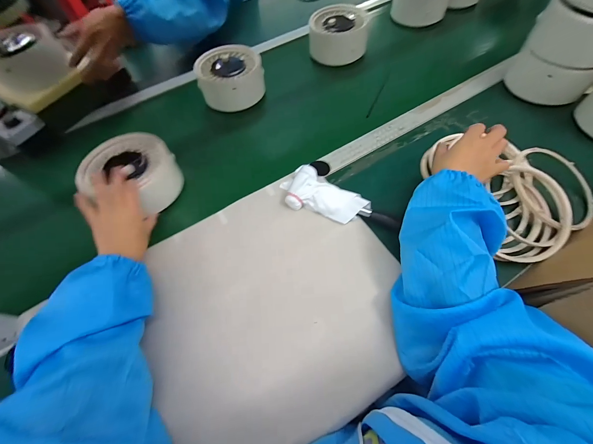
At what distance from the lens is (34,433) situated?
205 mm

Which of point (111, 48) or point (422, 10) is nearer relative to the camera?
point (111, 48)

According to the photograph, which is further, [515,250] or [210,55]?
[210,55]

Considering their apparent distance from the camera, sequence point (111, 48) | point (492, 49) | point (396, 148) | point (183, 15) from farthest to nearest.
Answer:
point (492, 49)
point (183, 15)
point (111, 48)
point (396, 148)

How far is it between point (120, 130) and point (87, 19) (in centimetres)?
21.1

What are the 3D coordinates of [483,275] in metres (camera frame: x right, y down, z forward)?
(0.210, 0.060, 0.282)

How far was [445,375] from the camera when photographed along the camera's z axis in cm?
25.1

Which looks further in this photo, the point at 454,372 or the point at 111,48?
the point at 111,48

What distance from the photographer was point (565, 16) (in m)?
0.42

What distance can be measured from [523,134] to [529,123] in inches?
1.11

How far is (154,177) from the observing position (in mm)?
410

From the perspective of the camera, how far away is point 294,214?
42.4 cm

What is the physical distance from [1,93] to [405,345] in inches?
35.43

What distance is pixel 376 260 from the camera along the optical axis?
0.37 m

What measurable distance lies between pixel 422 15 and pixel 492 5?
39.7 cm

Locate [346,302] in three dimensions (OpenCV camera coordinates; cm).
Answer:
(7.0, 11.4, 35.5)

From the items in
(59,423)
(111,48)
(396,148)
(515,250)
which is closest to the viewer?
(59,423)

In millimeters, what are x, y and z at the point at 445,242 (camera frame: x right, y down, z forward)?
(167, 23, 282)

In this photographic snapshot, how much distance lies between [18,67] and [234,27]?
63.4cm

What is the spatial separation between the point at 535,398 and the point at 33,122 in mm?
862

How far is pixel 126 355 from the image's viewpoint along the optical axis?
11.01 inches

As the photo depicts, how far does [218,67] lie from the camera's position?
54.5 centimetres

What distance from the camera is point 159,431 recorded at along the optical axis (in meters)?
0.27
